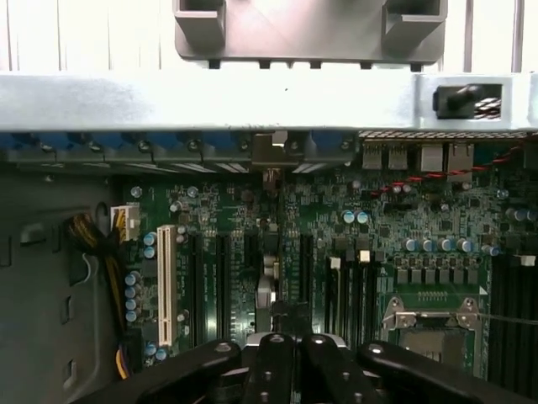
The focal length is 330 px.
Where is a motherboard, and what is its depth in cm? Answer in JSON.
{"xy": [385, 263], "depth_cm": 24.4}
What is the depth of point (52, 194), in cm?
17.5
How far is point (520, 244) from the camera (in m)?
0.242
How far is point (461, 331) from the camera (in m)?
0.245
